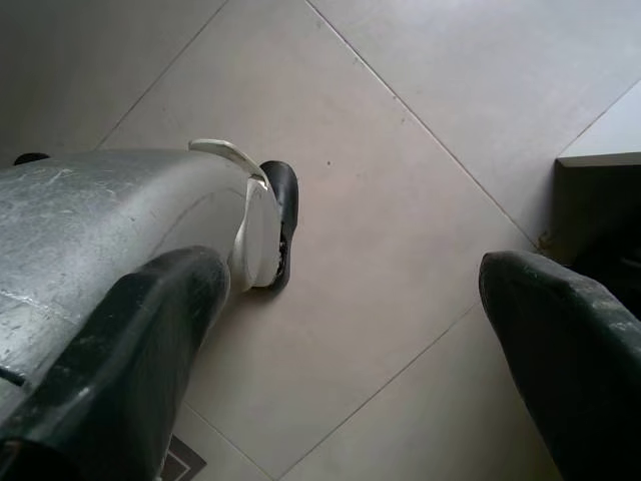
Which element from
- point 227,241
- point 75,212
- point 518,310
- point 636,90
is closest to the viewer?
point 518,310

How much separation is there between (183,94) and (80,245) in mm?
549

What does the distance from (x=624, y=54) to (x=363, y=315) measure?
21.08 inches

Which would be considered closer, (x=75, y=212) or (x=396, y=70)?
(x=75, y=212)

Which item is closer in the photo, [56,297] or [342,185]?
[56,297]

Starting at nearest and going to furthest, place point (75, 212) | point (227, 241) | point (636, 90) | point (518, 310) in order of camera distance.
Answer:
1. point (518, 310)
2. point (75, 212)
3. point (227, 241)
4. point (636, 90)

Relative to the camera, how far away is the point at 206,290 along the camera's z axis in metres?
0.091

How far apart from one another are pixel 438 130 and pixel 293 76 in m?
0.225

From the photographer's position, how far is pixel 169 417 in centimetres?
7.5

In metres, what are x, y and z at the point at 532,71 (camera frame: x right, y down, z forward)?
(0.305, -0.238, 0.578)

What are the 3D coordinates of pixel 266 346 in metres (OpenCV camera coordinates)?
(-0.086, 0.175, 0.650)

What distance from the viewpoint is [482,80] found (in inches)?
22.87

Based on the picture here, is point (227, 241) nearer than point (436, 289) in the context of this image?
Yes

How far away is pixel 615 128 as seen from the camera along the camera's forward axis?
541mm

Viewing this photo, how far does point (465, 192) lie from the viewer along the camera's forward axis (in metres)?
0.608

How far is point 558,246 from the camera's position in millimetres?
620

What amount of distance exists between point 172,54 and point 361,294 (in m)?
0.452

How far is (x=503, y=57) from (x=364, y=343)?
47.3 cm

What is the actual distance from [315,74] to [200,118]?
18.1cm

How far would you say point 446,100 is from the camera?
23.08 inches

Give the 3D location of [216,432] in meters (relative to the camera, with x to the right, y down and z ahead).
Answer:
(-0.174, 0.328, 0.677)

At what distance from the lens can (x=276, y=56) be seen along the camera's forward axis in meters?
0.579

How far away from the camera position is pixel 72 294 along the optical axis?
9.1cm
